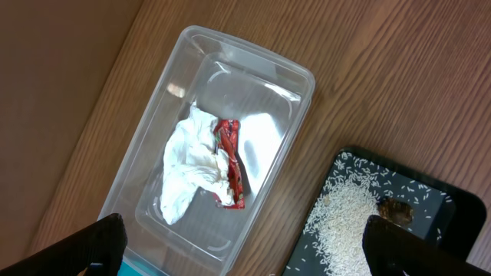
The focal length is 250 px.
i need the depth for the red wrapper About 15.3 inches
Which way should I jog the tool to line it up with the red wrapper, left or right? Left
